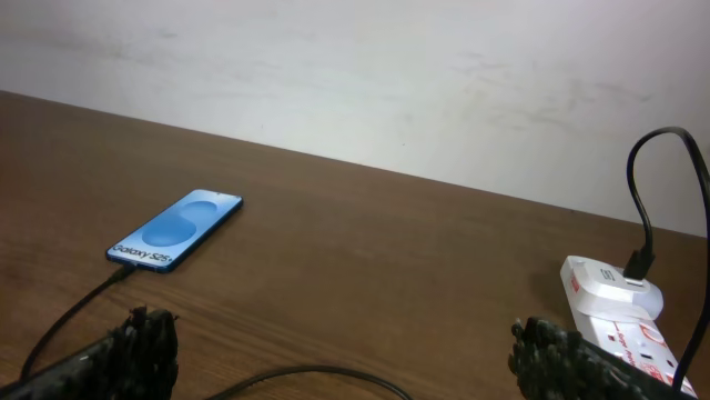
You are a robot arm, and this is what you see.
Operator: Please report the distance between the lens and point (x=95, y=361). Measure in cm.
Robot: About 6.7 cm
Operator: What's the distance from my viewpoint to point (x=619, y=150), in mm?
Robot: About 532 mm
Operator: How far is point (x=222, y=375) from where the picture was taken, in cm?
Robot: About 26.8 cm
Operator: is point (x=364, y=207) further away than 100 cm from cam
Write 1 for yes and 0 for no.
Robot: 0
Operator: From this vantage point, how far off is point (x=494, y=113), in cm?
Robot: About 55.8 cm
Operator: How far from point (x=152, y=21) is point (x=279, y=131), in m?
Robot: About 0.298 m
